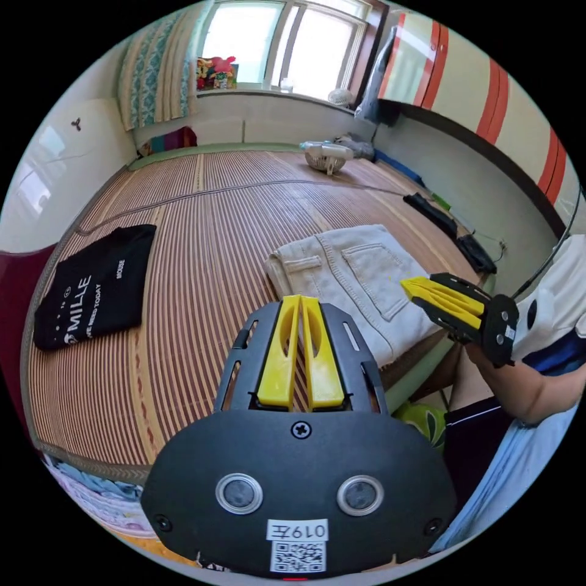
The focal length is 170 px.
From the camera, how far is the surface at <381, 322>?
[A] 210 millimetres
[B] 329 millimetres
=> B
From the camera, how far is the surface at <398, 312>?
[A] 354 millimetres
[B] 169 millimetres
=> A
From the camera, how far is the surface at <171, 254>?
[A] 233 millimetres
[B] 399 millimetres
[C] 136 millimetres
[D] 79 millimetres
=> B
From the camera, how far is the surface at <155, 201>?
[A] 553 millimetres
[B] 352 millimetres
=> A
